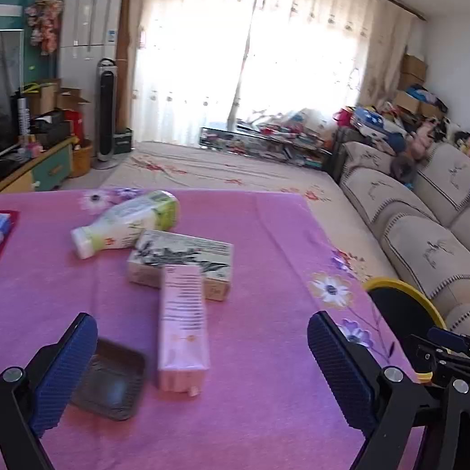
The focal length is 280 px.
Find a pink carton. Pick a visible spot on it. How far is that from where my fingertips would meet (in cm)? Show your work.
Where the fingertips would meet: pixel (198, 315), depth ≈ 13.1 cm
Pink carton: pixel (182, 320), depth ≈ 23.4 cm
Ahead = object depth - fingertip depth = 23.4 - 13.1 = 10.3 cm
Right of the fingertips ≈ -1.4 cm
Down from the fingertips ≈ 3.3 cm
Distance = √(ahead² + right² + down²) = √(10.3² + (-1.4)² + 3.3²) = 10.9 cm
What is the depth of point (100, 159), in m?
2.265
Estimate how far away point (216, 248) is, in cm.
34.9
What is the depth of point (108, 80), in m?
1.898
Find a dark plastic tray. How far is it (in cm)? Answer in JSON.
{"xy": [109, 388], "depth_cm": 21.7}
